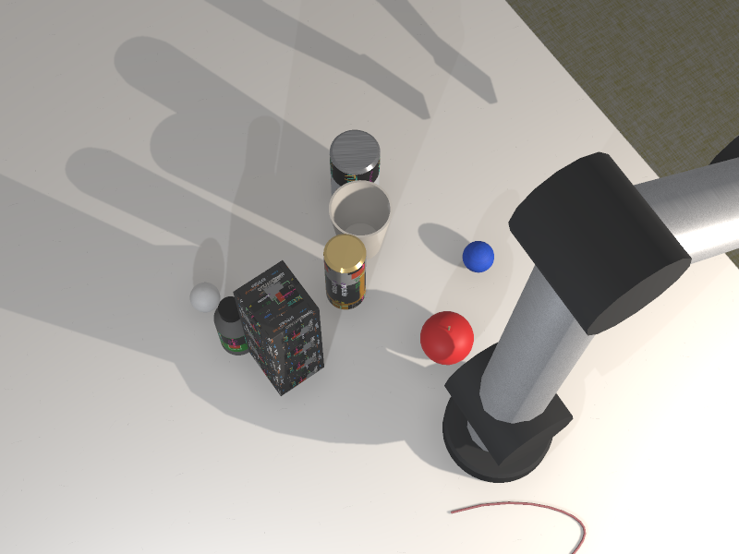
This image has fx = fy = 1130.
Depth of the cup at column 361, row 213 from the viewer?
The photo places the cup at column 361, row 213 at a depth of 153 centimeters.
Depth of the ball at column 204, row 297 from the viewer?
The photo places the ball at column 204, row 297 at a depth of 147 centimeters.
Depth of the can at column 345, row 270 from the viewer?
The photo places the can at column 345, row 270 at a depth of 139 centimeters.
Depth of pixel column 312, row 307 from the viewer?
The photo places pixel column 312, row 307 at a depth of 128 centimeters.
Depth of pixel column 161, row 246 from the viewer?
The photo places pixel column 161, row 246 at a depth of 154 centimeters.
